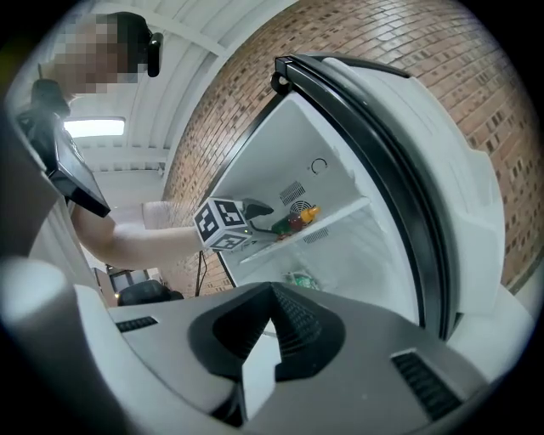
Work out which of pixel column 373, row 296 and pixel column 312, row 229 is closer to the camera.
pixel column 312, row 229

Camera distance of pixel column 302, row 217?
307 mm

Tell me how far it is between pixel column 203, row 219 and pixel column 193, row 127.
1333 mm

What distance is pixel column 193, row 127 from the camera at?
989 mm

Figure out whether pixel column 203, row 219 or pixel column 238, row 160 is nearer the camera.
pixel column 203, row 219

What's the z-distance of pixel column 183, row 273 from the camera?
1732 mm

